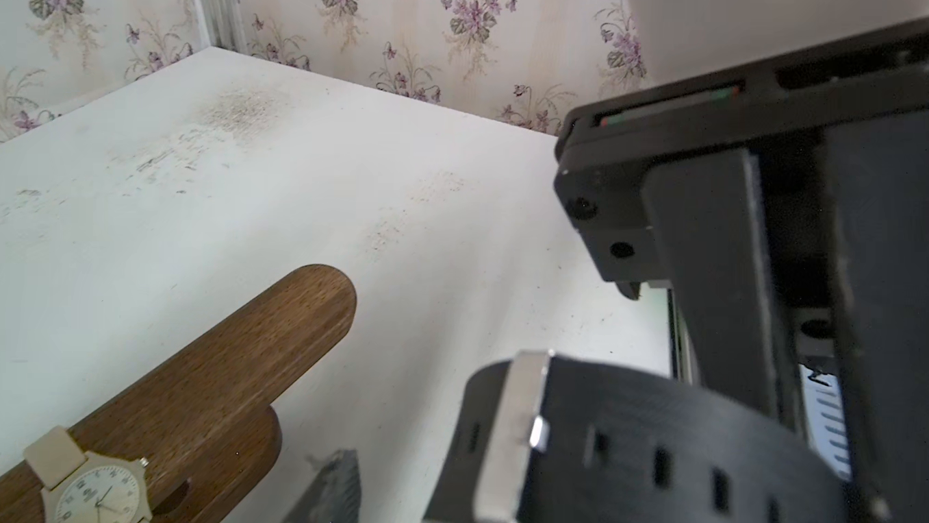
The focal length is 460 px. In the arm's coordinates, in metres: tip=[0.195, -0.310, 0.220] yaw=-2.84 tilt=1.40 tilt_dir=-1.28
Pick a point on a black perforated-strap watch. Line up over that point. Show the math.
Black perforated-strap watch: pixel (613, 471)
Spot straight below the gripper: (480, 469)
Offset right in the picture ≈ 0.013 m
Offset up in the picture ≈ -0.018 m
Picture right, in the arm's axes = (cos(yaw), sin(yaw)) = (cos(-2.84), sin(-2.84)) = (-0.955, -0.297)
Picture up, in the arm's axes = (-sin(yaw), cos(yaw)) = (0.297, -0.955)
Move = offset right × picture right + offset up × picture up = 0.013 × (-0.955, -0.297) + (-0.018) × (0.297, -0.955) = (-0.018, 0.013) m
Target = tip + move = (0.195, -0.310) + (-0.018, 0.013) = (0.177, -0.297) m
Distance to move = √((-0.018)² + 0.013²) = 0.022 m
Lined up already (within 0.02 m)? 0.022 ≥ 0.02, so no
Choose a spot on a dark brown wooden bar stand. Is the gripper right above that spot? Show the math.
Dark brown wooden bar stand: pixel (228, 372)
Spot straight below the gripper: (480, 469)
Offset right in the picture ≈ -0.123 m
Offset up in the picture ≈ 0.101 m
Picture right, in the arm's axes = (cos(yaw), sin(yaw)) = (cos(-2.84), sin(-2.84)) = (-0.955, -0.297)
Picture up, in the arm's axes = (-sin(yaw), cos(yaw)) = (0.297, -0.955)
Move = offset right × picture right + offset up × picture up = -0.123 × (-0.955, -0.297) + 0.101 × (0.297, -0.955) = (0.147, -0.060) m
Target = tip + move = (0.195, -0.310) + (0.147, -0.060) = (0.342, -0.370) m
Distance to move = √(0.147² + (-0.060)²) = 0.159 m
Lined up (within 0.02 m)? 0.159 ≥ 0.02, so no
